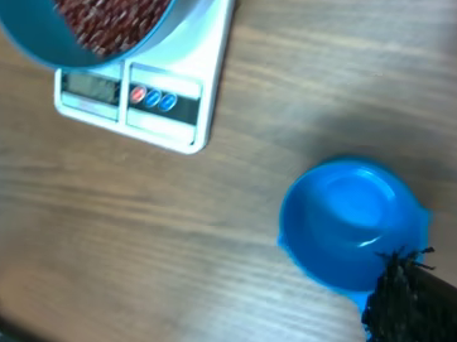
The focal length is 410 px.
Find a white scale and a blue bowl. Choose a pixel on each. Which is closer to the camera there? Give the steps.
White scale: at (144, 97), depth ~ 34.4 cm
Blue bowl: at (355, 217), depth ~ 29.5 cm
Comparison: 29.5 < 34.4
Answer: blue bowl
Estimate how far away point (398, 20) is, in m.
0.276
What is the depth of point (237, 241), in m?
0.344
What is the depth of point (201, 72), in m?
0.316
